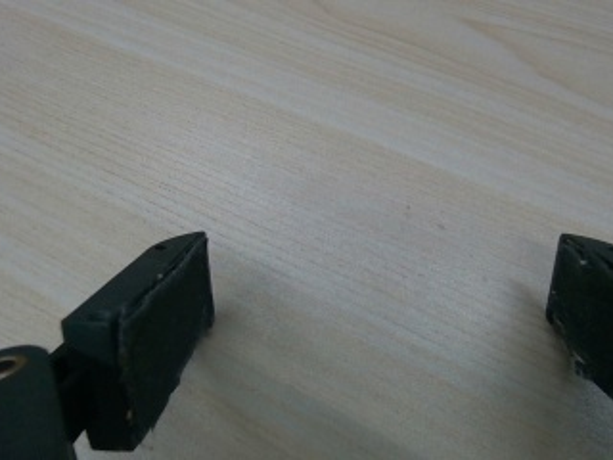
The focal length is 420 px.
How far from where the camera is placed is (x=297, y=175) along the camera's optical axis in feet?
0.41

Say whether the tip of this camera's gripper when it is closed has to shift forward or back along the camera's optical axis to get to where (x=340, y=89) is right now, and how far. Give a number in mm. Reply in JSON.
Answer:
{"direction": "forward", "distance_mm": 28}

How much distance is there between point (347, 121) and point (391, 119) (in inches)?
0.56

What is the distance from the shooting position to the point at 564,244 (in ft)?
0.26

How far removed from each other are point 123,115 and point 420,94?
0.319 ft

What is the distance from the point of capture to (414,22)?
0.15m

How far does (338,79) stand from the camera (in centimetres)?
14.2

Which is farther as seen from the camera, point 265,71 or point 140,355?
point 265,71

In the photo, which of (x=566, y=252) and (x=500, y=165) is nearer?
(x=566, y=252)

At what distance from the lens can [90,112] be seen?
14.2 centimetres

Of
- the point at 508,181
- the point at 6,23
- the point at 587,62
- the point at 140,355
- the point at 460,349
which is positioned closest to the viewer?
the point at 140,355

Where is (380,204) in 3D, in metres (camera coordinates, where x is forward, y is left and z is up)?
(0.118, -0.021, 0.007)

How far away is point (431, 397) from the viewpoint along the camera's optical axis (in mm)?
93

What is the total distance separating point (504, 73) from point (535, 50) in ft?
0.06

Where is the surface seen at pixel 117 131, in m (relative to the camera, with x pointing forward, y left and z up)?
(0.137, 0.059, 0.031)

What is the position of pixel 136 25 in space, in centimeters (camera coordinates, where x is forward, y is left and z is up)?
(16.2, 6.3, 7.7)

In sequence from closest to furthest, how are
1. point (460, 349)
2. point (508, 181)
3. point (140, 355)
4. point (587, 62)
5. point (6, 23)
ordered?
point (140, 355) → point (460, 349) → point (508, 181) → point (587, 62) → point (6, 23)

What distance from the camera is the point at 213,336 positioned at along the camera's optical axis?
104mm

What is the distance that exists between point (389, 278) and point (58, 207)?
9.5 centimetres

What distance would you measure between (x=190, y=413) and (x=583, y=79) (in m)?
0.16

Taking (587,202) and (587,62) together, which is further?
(587,62)

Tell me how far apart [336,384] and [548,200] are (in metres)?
0.08

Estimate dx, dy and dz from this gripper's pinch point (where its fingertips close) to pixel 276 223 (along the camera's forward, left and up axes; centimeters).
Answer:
(0.6, 2.7, 0.8)

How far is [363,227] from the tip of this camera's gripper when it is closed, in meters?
0.009

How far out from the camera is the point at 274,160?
0.13 metres

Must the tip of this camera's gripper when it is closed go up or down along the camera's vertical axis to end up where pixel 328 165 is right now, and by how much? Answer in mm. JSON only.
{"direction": "up", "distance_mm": 26}

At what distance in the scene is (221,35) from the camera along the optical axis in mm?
156
